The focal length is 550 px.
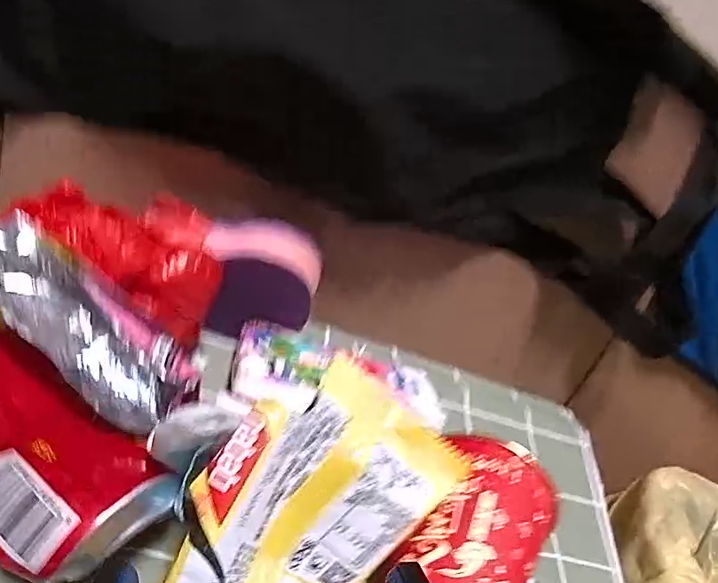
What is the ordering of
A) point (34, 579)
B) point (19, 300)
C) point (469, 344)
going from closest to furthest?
point (34, 579) < point (19, 300) < point (469, 344)

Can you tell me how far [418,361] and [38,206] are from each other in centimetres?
26.1

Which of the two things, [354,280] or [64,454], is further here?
[354,280]

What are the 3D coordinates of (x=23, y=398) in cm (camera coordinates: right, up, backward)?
(-11.5, -3.2, -15.9)

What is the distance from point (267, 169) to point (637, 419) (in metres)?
0.353

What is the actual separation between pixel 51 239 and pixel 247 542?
0.129 metres

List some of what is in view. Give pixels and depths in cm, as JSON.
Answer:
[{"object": "red paper cup", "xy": [489, 530], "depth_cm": 18.7}]

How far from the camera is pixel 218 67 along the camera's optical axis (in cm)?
25.5

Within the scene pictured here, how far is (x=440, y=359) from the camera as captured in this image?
0.383 metres

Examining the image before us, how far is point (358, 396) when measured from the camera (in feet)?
0.550

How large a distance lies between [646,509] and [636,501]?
1.8cm

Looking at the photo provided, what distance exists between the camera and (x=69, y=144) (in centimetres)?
29.8

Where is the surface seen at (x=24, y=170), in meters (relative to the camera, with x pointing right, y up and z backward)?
(-0.207, 0.090, -0.301)

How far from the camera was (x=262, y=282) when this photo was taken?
0.931 feet

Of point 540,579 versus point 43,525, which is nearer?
point 43,525

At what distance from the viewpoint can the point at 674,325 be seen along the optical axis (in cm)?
33.2

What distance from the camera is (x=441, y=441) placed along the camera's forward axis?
7.22 inches

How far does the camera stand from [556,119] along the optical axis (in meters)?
0.291
